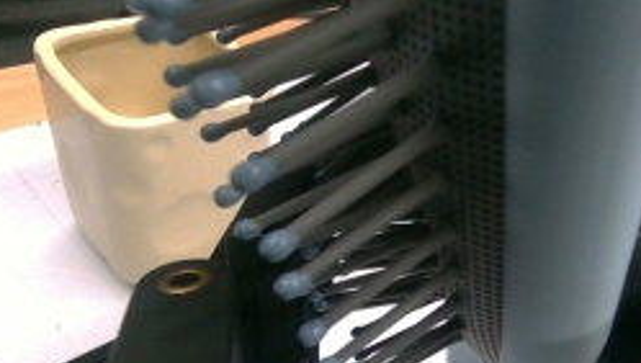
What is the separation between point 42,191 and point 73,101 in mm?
127

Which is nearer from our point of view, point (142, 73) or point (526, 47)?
point (526, 47)

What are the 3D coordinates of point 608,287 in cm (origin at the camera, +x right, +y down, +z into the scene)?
(3.7, 1.3, 6.6)

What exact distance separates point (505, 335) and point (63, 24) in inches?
77.68

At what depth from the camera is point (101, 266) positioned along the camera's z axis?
0.31 metres

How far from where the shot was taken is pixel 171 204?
25.9 cm

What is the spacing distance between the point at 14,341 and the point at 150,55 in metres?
0.15

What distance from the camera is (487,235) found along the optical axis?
6.8 centimetres

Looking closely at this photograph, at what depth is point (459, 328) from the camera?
83 mm

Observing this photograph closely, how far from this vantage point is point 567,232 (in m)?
0.06

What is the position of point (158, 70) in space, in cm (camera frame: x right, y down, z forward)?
(-8.1, -5.6, 30.7)

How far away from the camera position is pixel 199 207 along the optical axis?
272mm

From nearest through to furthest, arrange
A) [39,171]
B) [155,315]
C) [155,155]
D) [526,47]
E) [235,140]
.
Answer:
[526,47] → [155,315] → [155,155] → [235,140] → [39,171]

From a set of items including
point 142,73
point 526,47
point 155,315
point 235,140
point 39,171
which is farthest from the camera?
point 39,171

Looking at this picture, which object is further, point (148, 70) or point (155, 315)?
point (148, 70)

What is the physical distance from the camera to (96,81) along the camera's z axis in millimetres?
290

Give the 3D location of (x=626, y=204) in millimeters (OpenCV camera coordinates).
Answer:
(35, 2, 59)

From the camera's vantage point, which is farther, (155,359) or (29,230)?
(29,230)

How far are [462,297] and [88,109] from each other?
0.632ft

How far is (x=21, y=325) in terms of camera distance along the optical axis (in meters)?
0.28

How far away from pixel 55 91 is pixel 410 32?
0.22 meters

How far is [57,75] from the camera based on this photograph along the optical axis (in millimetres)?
246
